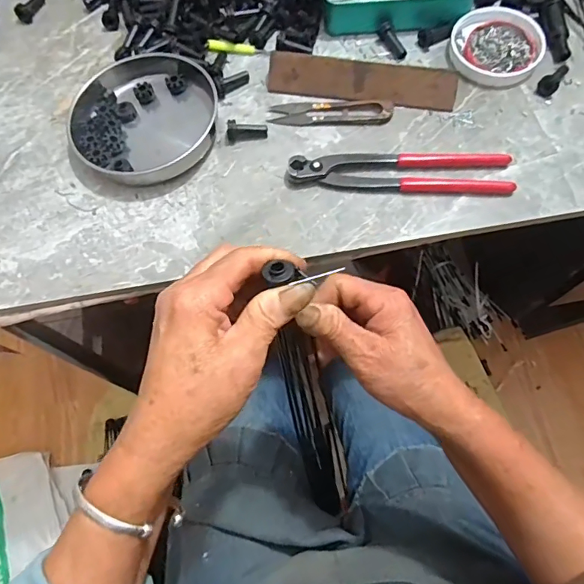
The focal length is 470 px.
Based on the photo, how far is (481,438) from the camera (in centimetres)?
29.4

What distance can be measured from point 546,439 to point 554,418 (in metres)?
0.06

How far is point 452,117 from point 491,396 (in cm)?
85.7

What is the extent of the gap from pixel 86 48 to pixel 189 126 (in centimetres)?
16.9

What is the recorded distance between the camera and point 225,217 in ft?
1.40

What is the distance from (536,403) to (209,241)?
1.03 meters

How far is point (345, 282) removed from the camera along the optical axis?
31.8 cm

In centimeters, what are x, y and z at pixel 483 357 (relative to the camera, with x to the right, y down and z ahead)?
(47.7, 16.2, 117.8)

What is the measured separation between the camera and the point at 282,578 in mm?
445

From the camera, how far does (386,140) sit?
45.6 centimetres

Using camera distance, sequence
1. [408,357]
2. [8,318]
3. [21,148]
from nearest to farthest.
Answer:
[408,357] < [8,318] < [21,148]

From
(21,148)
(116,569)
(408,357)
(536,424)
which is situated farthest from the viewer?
(536,424)

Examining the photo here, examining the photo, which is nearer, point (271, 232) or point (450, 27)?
point (271, 232)

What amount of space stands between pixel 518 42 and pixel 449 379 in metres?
0.38

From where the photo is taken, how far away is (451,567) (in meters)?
0.45

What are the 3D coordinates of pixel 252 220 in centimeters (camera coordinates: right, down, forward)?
(-3.5, -6.4, 42.5)

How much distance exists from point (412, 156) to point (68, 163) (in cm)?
32.9

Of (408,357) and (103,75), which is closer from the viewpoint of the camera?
(408,357)

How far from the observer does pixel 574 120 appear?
0.45m

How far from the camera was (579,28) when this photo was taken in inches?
19.49

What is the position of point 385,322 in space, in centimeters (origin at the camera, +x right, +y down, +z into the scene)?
(6.0, 2.0, 30.4)

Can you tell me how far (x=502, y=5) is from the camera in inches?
19.80
